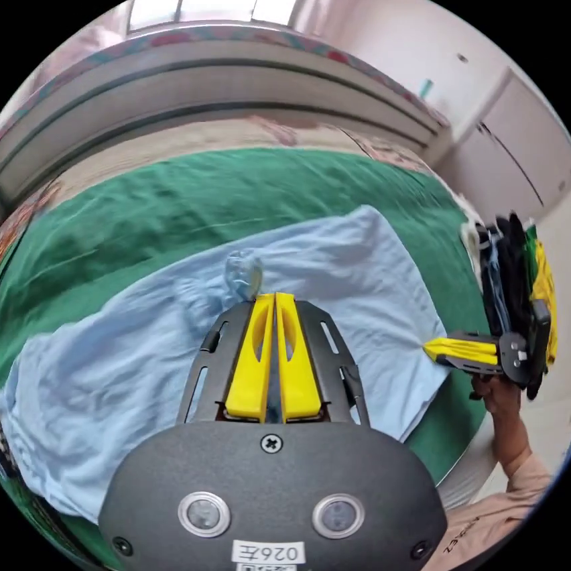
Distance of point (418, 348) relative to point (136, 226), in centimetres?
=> roughly 71.1 cm
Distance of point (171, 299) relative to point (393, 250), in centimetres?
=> roughly 53.8 cm
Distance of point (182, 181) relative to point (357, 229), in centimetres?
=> roughly 45.7 cm
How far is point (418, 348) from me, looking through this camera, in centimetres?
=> roughly 38.1 cm
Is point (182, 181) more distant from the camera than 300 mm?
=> yes
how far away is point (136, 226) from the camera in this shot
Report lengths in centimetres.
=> roughly 32.7 cm
